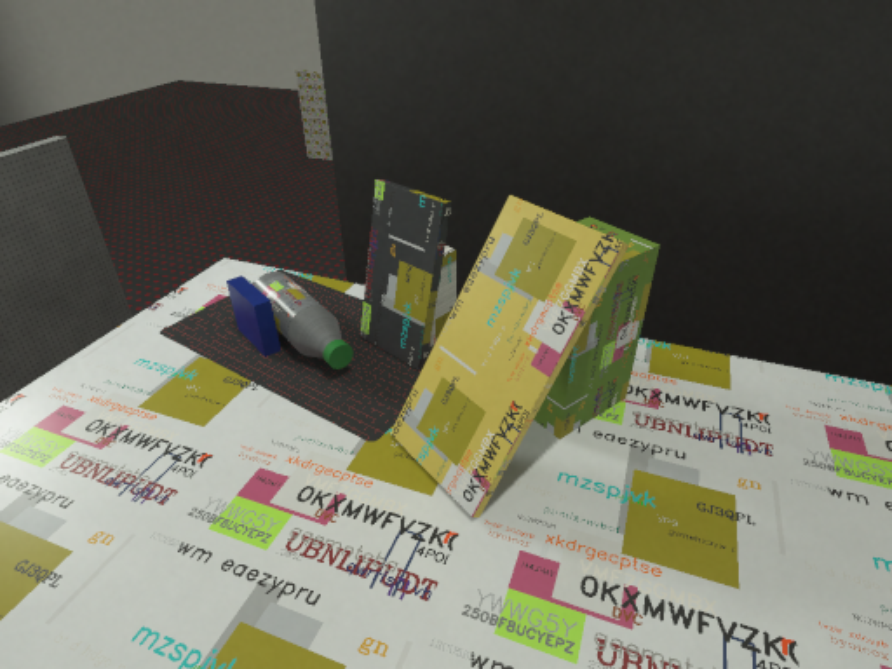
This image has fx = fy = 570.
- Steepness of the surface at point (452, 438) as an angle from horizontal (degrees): 56
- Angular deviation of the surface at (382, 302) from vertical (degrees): 13
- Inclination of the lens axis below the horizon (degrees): 34
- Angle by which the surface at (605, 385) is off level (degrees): 90
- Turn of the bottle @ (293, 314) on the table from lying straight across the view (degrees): 52
